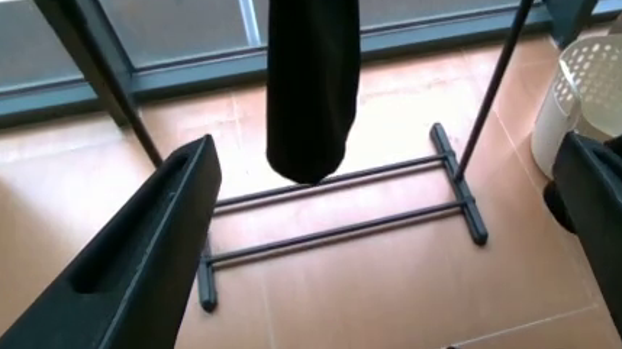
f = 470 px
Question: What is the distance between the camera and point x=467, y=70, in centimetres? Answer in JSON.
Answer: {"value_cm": 152.6}

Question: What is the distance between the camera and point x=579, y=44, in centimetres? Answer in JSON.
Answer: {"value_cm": 120.6}

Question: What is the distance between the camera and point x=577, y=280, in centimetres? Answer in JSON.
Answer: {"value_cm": 119.8}

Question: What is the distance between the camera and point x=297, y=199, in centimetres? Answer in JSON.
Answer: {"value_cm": 132.2}

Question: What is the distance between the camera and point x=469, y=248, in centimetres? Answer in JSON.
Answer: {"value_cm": 124.1}

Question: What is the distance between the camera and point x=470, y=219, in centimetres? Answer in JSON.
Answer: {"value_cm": 125.8}

